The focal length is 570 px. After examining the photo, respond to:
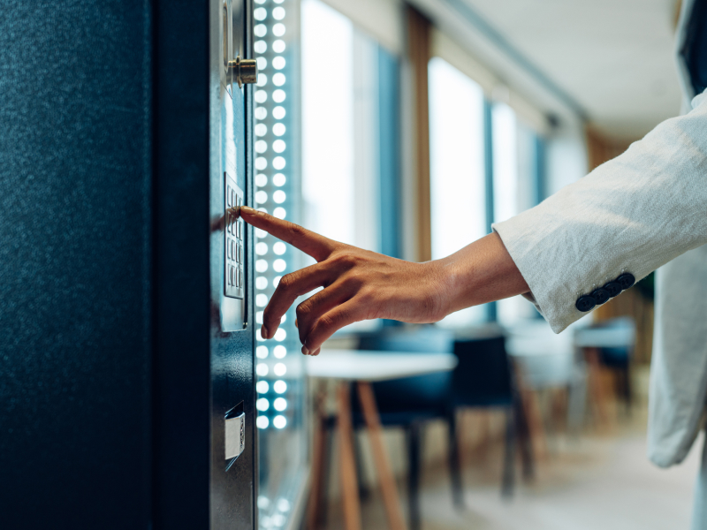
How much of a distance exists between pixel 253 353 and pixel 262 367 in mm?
781

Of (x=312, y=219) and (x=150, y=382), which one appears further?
(x=312, y=219)

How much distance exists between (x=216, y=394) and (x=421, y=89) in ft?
13.3

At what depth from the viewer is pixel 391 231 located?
13.4ft

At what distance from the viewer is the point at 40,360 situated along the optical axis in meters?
0.43

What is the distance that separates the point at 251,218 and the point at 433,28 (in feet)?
14.5

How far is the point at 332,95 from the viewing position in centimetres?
357

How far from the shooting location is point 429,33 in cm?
440

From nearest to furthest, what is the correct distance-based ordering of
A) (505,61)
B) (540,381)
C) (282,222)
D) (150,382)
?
(150,382) → (282,222) → (540,381) → (505,61)

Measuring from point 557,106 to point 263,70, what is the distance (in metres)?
6.59

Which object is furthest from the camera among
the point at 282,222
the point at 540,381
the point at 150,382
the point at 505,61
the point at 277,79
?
the point at 505,61

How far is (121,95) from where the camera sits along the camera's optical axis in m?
0.44

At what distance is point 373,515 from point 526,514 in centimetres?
79

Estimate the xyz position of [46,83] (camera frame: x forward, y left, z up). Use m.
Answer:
(0.45, 0.24, 0.14)

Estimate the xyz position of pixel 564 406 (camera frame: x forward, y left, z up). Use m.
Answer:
(5.88, -2.19, -1.47)

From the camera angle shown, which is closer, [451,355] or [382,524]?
[382,524]

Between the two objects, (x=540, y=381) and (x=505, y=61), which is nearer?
(x=540, y=381)

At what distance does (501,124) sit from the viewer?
6.13 m

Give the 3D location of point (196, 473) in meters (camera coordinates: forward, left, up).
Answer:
(0.42, 0.12, -0.15)

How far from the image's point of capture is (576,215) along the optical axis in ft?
1.81

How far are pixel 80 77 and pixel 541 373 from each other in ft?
14.0

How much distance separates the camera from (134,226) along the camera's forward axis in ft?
1.40

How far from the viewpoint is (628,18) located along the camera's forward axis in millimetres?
4746
